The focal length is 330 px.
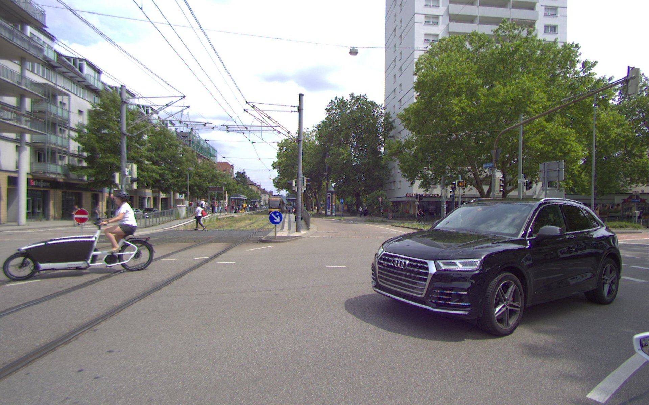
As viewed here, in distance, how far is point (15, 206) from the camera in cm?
2991

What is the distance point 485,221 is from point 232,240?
9.84m

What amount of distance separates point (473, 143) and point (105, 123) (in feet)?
136

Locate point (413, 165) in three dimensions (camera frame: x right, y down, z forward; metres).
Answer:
(9.49, -4.20, 36.52)

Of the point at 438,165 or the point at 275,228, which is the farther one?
the point at 438,165

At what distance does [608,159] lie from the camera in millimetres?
42856

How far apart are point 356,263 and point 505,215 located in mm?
3613

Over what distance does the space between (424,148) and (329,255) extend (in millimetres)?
29953

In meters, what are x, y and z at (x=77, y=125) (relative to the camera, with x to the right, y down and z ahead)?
(-24.75, -7.61, 32.96)

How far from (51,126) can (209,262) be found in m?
37.3

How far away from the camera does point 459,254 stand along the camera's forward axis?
4.03 m

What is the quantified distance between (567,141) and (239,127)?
87.8ft

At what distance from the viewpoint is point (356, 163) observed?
59174mm

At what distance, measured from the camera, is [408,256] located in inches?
179

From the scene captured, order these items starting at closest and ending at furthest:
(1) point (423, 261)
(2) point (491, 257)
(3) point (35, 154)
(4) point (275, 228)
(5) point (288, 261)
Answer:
(2) point (491, 257) → (1) point (423, 261) → (5) point (288, 261) → (4) point (275, 228) → (3) point (35, 154)

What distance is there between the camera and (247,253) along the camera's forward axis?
380 inches

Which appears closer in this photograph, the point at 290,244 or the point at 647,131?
the point at 290,244

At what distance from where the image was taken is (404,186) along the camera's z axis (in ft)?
182

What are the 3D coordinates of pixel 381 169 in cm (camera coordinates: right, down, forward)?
(967, -617, 5956)

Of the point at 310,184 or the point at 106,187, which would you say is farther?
the point at 310,184

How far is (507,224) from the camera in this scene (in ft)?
19.0

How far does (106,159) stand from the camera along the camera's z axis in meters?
33.2

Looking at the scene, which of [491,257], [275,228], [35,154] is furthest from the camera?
[35,154]
